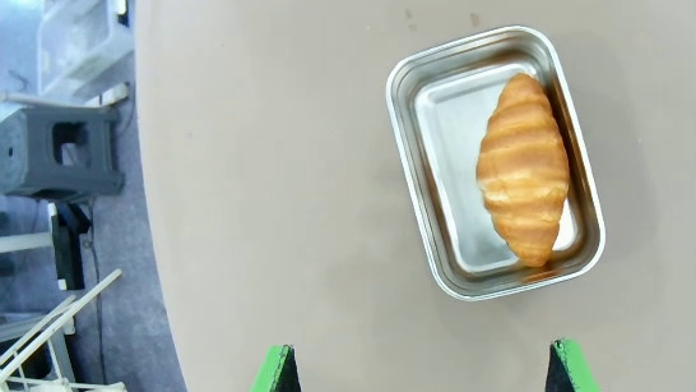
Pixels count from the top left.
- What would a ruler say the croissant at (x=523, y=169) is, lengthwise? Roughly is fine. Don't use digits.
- Fifteen centimetres.
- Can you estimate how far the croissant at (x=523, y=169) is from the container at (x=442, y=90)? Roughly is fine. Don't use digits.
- Ten centimetres.
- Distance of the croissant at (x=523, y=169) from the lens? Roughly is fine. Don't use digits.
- Thirty-two centimetres.
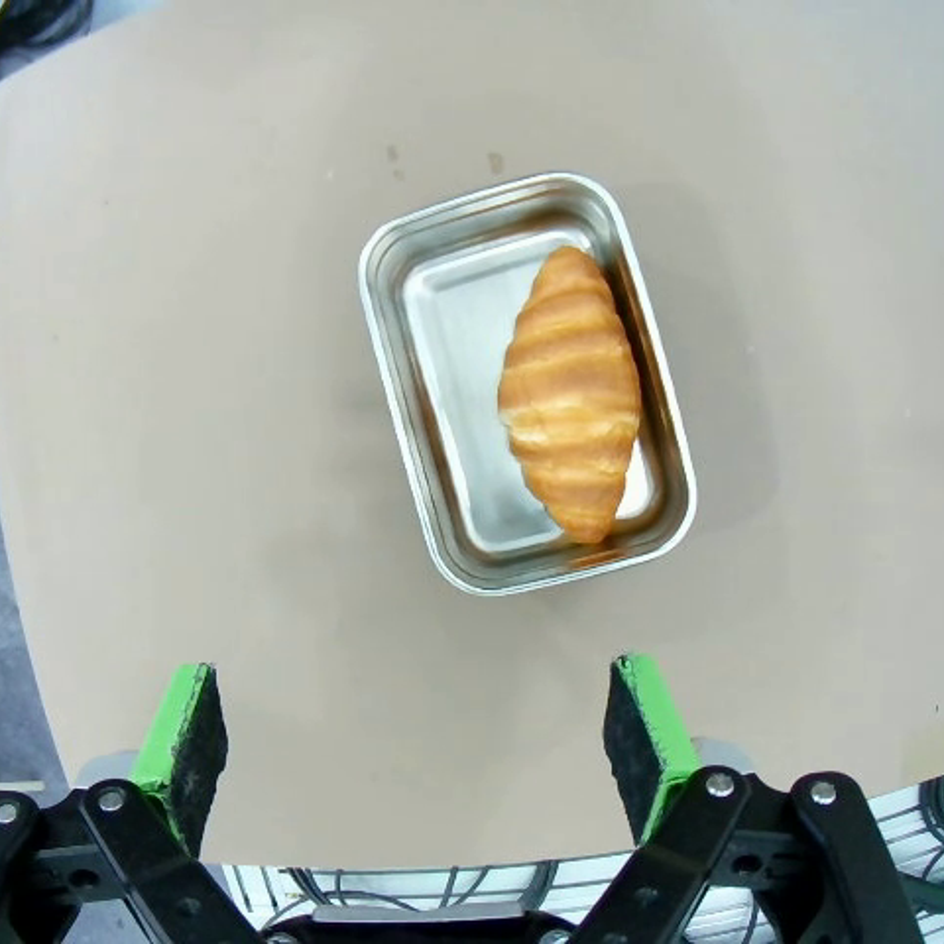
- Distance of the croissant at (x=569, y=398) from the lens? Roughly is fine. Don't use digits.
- Thirty-two centimetres.
